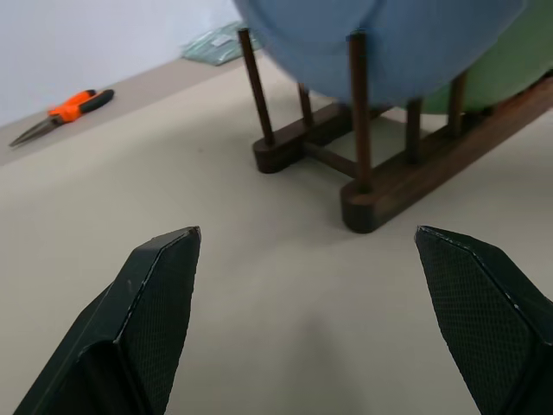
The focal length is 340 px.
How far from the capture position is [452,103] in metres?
0.20

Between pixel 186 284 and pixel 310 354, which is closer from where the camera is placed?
pixel 186 284

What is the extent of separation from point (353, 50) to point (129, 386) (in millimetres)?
136

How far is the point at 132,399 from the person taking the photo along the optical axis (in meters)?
0.06

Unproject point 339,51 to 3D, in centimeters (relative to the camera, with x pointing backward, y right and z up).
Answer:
(-15.1, 2.8, 7.1)

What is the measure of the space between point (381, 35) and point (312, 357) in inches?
5.05

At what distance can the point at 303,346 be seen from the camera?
13.5cm

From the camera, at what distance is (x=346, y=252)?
17.4 centimetres

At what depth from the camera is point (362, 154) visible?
16.7cm

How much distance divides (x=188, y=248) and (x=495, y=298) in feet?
0.23

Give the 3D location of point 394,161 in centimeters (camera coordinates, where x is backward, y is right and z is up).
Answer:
(-19.8, 6.9, 2.9)

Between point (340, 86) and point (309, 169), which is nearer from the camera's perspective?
point (340, 86)

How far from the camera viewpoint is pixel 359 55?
0.14 meters

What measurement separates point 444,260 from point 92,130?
436 millimetres

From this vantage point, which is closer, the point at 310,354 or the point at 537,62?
the point at 310,354

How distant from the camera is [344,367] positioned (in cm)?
12.3

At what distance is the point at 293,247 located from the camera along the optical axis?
0.18 meters

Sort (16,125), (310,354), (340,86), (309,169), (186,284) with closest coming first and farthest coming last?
(186,284)
(310,354)
(340,86)
(309,169)
(16,125)

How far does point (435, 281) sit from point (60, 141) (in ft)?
1.47

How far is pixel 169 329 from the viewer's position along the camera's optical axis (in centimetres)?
7.5

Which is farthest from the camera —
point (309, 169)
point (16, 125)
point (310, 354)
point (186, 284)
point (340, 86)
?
point (16, 125)

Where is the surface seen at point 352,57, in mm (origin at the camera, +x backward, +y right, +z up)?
(-139, 32, 63)

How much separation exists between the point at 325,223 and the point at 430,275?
10.2cm
